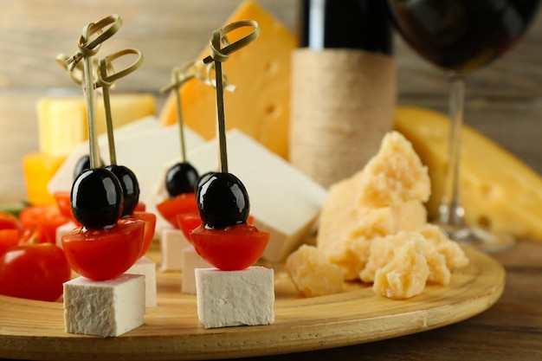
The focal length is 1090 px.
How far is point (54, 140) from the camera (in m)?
0.662
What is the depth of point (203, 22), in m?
0.773
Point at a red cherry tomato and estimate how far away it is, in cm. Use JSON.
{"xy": [104, 249], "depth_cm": 37.4}
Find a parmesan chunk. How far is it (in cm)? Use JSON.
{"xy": [394, 175], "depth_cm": 46.5}
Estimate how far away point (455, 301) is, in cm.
41.7
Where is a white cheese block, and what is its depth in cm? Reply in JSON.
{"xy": [269, 191], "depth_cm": 52.9}
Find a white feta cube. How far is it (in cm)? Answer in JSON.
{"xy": [104, 305], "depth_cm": 37.1}
